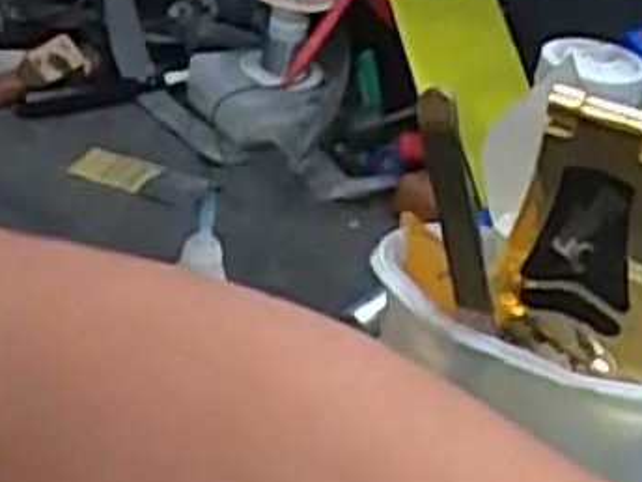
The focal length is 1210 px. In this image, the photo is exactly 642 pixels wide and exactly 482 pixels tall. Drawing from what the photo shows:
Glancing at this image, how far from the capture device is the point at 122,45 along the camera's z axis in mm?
866

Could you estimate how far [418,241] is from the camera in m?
0.49

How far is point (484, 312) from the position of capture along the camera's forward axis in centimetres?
44.8

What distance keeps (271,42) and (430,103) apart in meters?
0.39

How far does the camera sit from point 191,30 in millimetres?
825

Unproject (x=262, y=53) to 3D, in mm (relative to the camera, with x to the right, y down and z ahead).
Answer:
(-39, -121, 793)

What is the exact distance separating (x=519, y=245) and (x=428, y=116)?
0.09 metres

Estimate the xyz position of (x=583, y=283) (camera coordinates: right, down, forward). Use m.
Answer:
(0.095, 0.016, 0.444)

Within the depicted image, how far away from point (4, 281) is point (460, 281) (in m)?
0.21

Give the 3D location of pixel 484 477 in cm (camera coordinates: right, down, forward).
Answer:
(3.3, 4.8, 24.7)

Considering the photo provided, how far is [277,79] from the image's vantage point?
30.19 inches

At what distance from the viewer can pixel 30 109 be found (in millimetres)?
764

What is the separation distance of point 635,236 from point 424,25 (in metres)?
0.31

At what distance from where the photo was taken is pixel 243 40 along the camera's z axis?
0.83 meters

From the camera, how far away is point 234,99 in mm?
757

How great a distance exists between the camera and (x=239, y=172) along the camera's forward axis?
2.454ft
